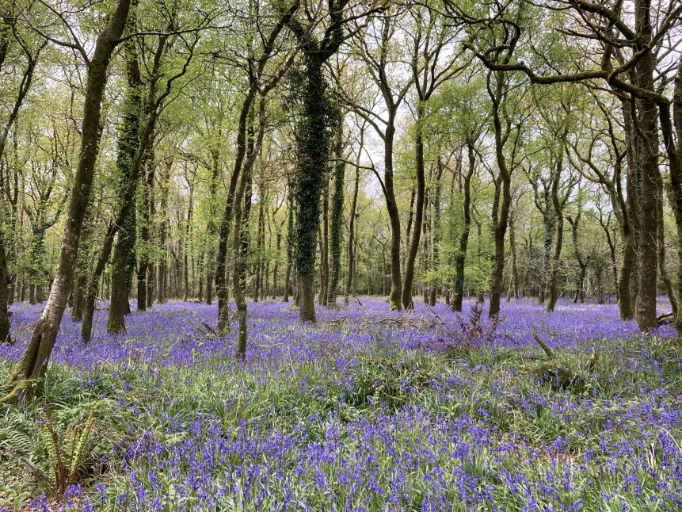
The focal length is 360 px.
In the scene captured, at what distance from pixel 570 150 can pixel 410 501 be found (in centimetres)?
2834

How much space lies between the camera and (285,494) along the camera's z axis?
2752 millimetres

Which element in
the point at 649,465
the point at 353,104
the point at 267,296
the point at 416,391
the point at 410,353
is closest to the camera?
the point at 649,465

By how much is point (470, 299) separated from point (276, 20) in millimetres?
34751

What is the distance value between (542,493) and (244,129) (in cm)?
888

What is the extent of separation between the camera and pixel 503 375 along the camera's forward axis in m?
5.54

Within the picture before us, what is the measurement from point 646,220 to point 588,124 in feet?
34.8

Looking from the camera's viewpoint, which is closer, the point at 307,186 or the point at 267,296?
the point at 307,186

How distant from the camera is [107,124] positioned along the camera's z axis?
1243 cm

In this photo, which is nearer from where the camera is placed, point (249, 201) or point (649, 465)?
point (649, 465)

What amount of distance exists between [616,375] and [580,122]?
53.5 feet

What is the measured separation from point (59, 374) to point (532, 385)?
6.63m

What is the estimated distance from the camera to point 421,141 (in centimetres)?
1428

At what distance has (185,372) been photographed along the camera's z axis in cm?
565

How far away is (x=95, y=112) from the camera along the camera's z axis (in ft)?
16.5

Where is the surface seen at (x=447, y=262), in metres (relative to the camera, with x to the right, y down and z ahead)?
(7.27, 0.43, 24.02)

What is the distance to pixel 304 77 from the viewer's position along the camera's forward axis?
42.8 feet

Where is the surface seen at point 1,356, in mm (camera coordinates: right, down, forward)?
(-5562, 1636, 6137)

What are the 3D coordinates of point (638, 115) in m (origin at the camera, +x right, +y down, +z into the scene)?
(6.22, -2.94, 7.16)

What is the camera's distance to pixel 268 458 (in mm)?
3467

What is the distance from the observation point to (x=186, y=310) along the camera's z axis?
19251 mm

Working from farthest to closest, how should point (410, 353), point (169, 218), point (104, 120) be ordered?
point (169, 218) → point (104, 120) → point (410, 353)

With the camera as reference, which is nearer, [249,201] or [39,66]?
[39,66]
